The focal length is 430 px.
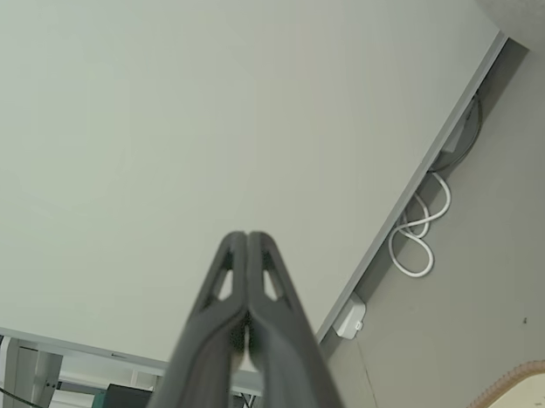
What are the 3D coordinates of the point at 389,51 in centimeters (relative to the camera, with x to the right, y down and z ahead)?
(18.1, -23.8, 68.4)

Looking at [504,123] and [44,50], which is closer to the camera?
[44,50]

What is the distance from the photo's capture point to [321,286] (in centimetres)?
90.3

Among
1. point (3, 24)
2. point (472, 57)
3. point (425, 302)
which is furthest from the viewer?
point (425, 302)

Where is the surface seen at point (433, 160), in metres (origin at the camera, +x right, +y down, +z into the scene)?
(0.288, -0.077, 0.786)

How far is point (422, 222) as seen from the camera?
2.773 feet

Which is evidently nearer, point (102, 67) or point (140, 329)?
point (102, 67)

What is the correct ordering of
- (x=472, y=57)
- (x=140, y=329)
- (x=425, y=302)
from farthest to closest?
(x=140, y=329) > (x=425, y=302) > (x=472, y=57)

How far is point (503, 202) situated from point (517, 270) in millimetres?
117

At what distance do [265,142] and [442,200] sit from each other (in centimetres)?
36.0

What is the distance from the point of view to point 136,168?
0.728 metres

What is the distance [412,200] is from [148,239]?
0.545 m

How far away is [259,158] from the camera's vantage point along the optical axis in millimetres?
746

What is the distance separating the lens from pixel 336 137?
0.743 m

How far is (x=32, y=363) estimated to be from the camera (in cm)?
104.6

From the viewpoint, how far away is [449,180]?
823 millimetres

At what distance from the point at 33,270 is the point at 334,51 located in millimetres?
687

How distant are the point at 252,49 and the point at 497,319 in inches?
21.31

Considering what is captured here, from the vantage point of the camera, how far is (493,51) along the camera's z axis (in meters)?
0.701

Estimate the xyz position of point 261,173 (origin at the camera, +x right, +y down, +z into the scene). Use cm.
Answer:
(-2.2, -5.5, 76.0)

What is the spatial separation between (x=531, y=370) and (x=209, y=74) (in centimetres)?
56.2

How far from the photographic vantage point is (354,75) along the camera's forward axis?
696 millimetres

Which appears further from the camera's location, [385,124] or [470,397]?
[385,124]
